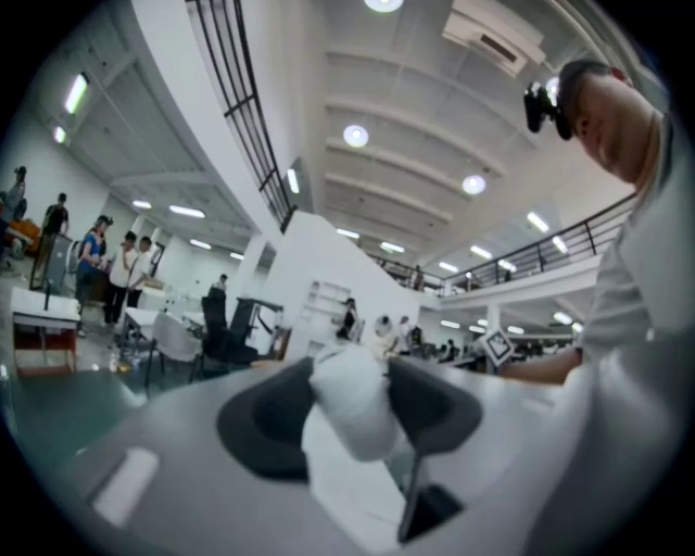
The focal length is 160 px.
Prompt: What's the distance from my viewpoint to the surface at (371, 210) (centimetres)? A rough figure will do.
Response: 681cm.

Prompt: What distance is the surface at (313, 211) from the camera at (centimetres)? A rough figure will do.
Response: 610cm.

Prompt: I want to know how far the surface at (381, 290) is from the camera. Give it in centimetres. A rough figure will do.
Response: 401cm.

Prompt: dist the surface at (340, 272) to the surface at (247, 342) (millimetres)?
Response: 2497mm.

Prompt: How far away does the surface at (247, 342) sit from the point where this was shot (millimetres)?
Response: 2208mm.

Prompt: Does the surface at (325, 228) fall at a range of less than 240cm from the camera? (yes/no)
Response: No.

